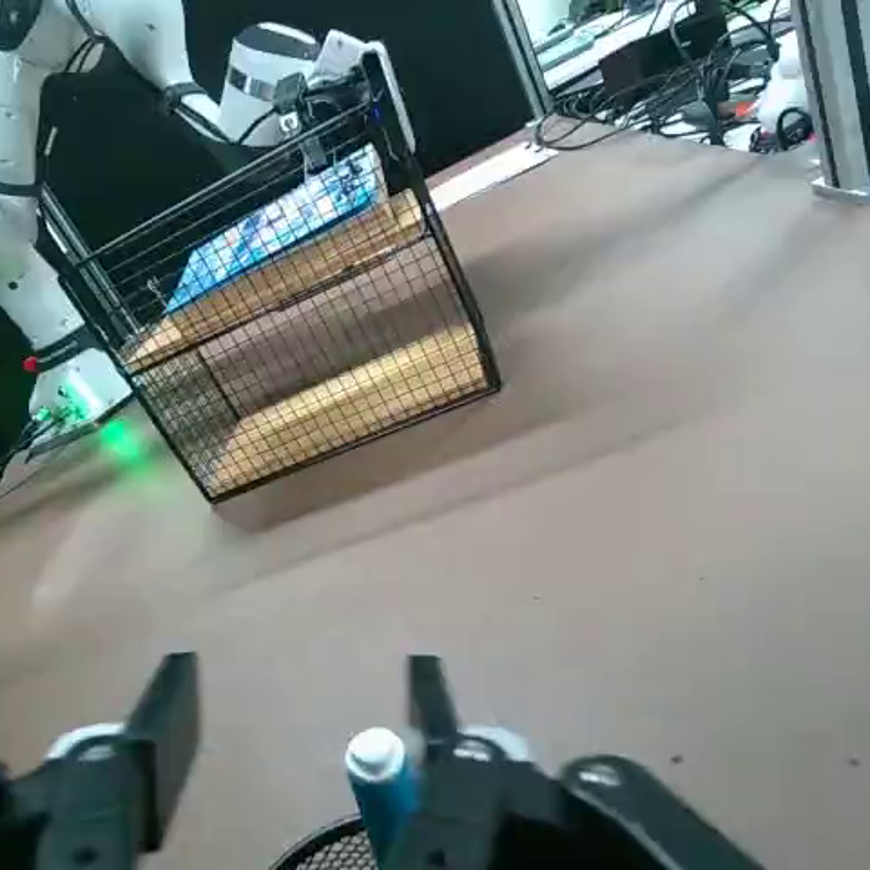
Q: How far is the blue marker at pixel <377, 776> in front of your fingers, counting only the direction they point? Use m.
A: ~0.006 metres
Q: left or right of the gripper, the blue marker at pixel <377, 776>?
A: right
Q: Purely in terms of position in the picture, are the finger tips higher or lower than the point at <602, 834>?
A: higher
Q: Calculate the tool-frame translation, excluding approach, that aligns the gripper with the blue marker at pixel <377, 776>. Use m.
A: right: 0.017 metres / down: 0.026 metres
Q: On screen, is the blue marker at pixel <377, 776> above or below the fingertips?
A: below
